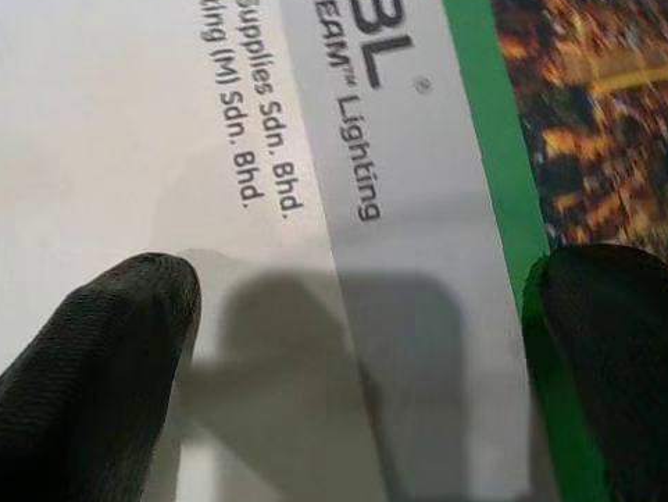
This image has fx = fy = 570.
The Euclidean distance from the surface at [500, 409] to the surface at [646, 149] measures 66 mm.
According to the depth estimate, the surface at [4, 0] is 109 mm from the camera.
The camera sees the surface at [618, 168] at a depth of 121 mm.
